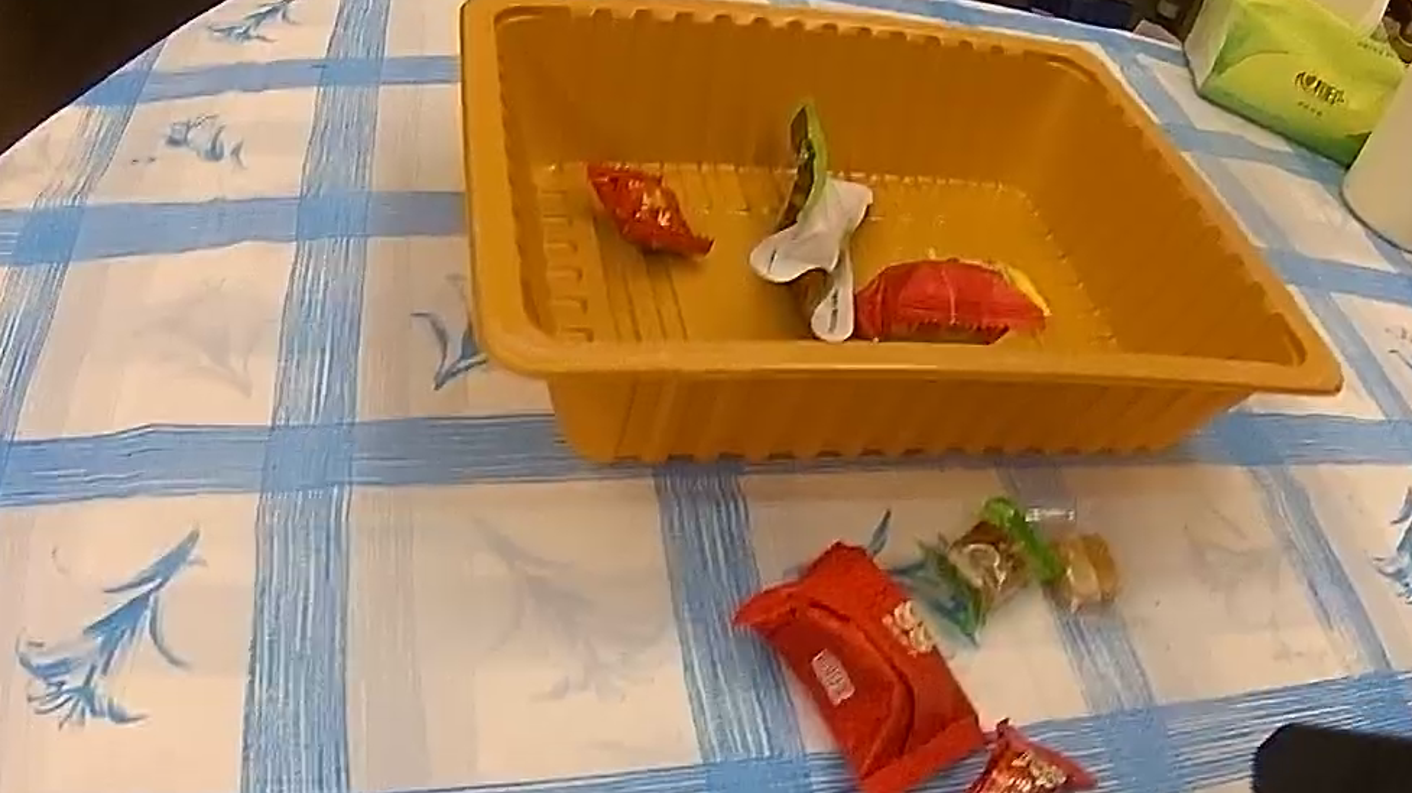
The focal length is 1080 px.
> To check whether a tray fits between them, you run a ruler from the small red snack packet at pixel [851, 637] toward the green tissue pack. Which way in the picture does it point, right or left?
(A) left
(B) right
B
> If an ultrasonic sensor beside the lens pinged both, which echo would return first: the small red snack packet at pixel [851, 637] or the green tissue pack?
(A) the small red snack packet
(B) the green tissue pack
A
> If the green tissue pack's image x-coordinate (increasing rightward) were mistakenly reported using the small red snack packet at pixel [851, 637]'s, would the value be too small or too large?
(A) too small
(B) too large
A
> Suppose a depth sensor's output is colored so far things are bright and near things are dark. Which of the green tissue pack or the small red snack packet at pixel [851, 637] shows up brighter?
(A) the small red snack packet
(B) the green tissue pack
B
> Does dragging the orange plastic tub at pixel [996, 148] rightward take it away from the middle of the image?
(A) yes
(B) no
A
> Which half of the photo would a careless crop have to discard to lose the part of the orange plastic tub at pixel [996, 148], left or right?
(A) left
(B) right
B
